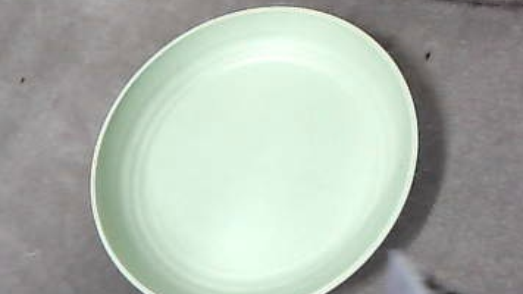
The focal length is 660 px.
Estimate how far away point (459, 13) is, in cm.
39.6
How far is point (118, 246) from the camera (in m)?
0.40
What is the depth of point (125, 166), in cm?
42.9
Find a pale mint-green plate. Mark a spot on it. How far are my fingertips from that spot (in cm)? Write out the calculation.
Where the fingertips would meet: at (187, 283), depth: about 13.4 cm
Pale mint-green plate: at (256, 150), depth: about 40.7 cm
Forward = object depth - fingertip depth = 40.7 - 13.4 = 27.3 cm
Right of the fingertips: about 4.2 cm
Down from the fingertips: about -2.9 cm
Total distance = sqrt(forward^2 + right^2 + down^2) = sqrt(27.3^2 + 4.2^2 + (-2.9)^2) = 27.8 cm
